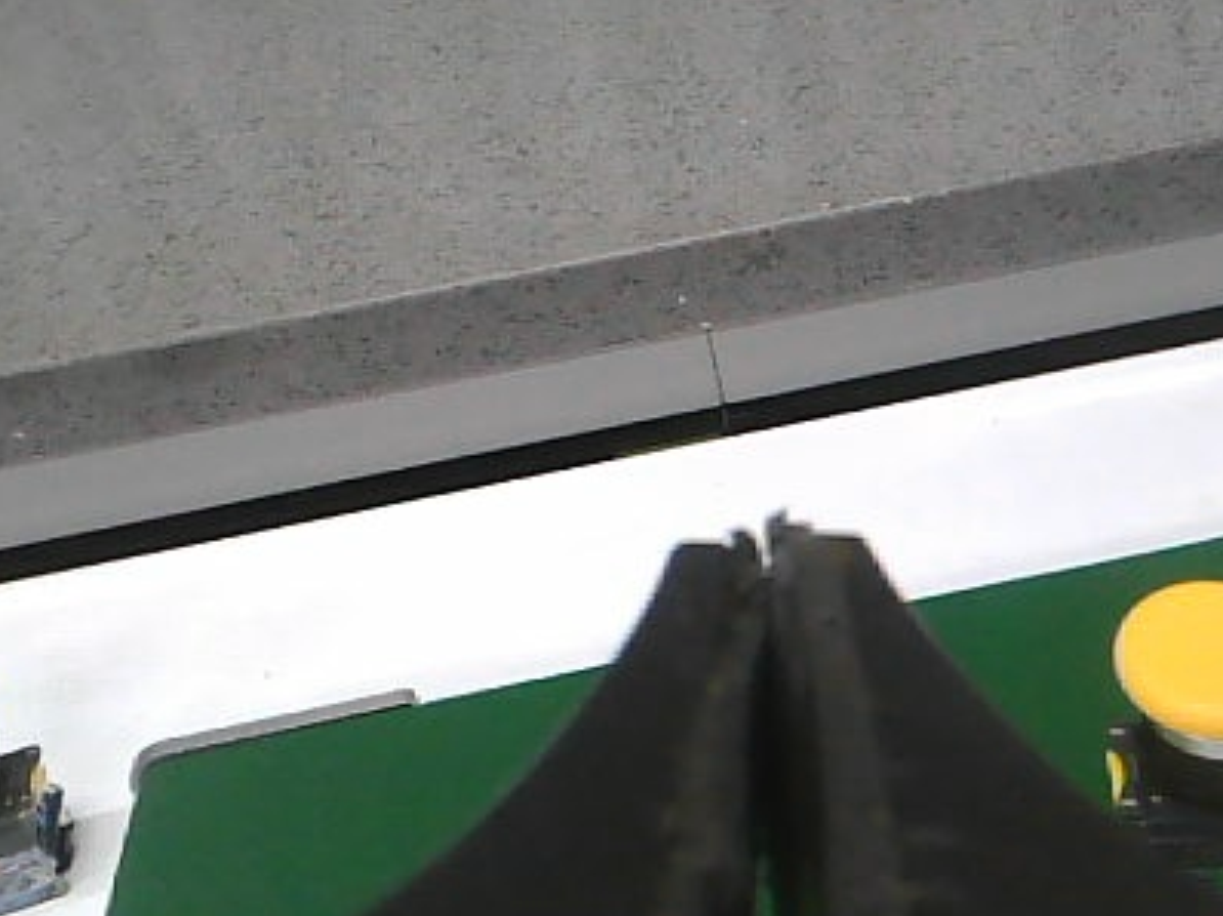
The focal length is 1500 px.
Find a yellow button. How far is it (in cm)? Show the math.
Pixel: (1218, 659)
Edges: (1216, 582), (1216, 739)
Size in the image = 739 − 582 = 157 px
Real size ≈ 3.4 cm
Depth = focal length × real size / size in the image = 1500 × 3.4 / 157 = 32.5 cm
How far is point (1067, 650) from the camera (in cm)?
39.8
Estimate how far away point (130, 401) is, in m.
0.552
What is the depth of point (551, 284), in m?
0.545
